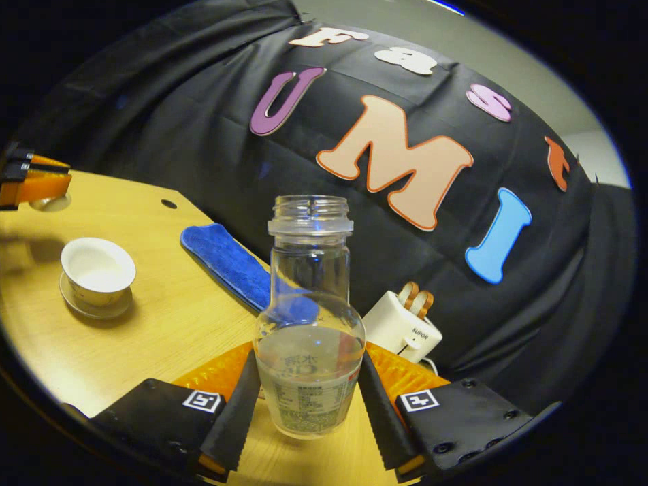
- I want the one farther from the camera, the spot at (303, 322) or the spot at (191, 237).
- The spot at (191, 237)
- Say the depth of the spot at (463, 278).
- 495 millimeters
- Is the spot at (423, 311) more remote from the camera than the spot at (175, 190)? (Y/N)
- N
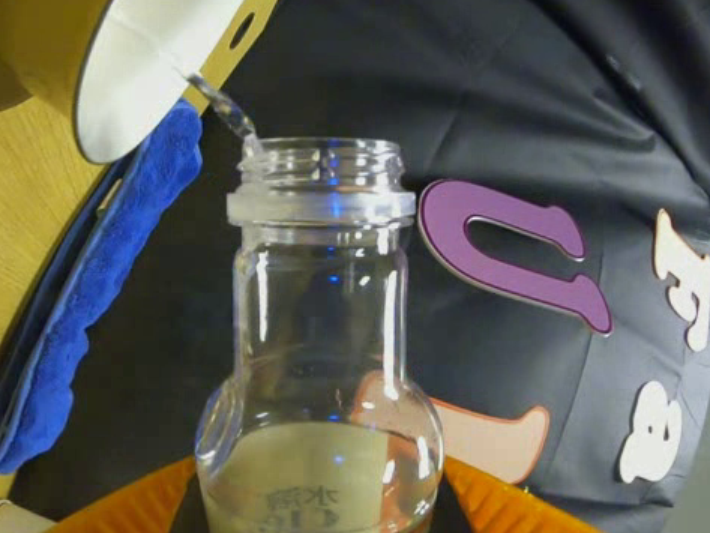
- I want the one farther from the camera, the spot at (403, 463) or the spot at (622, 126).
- The spot at (622, 126)
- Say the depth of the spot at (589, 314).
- 757 millimeters
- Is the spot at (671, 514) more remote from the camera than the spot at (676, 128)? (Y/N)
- N
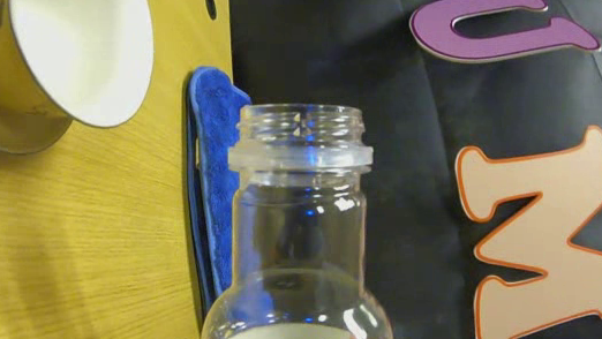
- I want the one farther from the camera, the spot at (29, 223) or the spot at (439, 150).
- The spot at (439, 150)
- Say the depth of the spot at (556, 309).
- 454 millimeters
